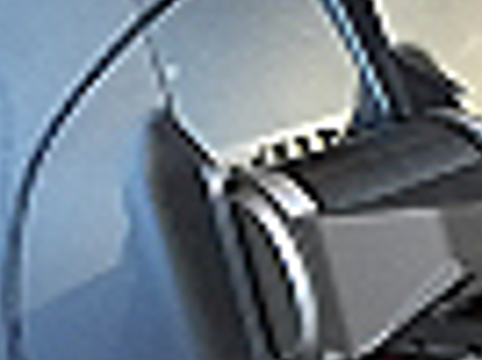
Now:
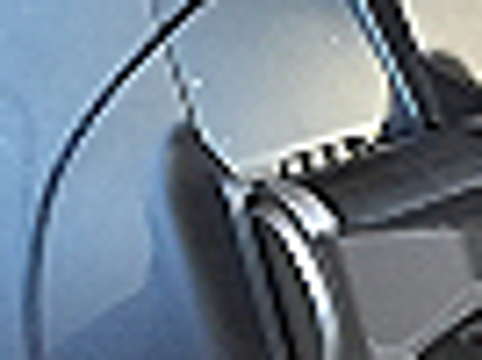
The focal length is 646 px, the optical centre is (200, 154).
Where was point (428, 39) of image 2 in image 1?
[398, 33]
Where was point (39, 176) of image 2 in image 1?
[18, 162]
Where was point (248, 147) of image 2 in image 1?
[224, 136]
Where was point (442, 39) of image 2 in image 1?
[411, 33]
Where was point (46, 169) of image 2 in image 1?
[25, 155]
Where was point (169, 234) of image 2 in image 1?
[148, 219]
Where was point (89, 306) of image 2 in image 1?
[69, 291]
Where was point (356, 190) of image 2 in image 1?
[333, 176]
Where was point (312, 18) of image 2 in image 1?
[285, 10]
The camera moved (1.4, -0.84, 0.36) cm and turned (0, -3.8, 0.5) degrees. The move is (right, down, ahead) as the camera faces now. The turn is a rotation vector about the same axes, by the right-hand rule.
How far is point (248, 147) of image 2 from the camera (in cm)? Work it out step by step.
Match in image 1: (224, 136)
Lens distortion: small
With the camera's turn undone = (224, 136) rotated by (0, 3.8, -0.5) degrees = (267, 136)
Shift in x = 267 − 248 = 19 px
Pixels from centre = 267 − 200 = 67 px
Depth = (focal length × move right − pixels from centre × move ahead) / shift = (646 × 1.4 − 67 × 0.36) / 19 = (904.4 − 24.12) / 19 = 880.28 / 19 = 46.3 cm
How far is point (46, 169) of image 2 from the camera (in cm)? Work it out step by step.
Match in image 1: (25, 155)
Lens distortion: small
With the camera's turn undone = (25, 155) rotated by (0, 3.8, -0.5) degrees = (70, 156)
Shift in x = 70 − 46 = 24 px
Pixels from centre = 70 − 200 = -130 px
Depth = (focal length × move right − pixels from centre × move ahead) / shift = (646 × 1.4 − (-130) × 0.36) / 24 = (904.4 − (-46.8)) / 24 = 951.2 / 24 = 39.6 cm
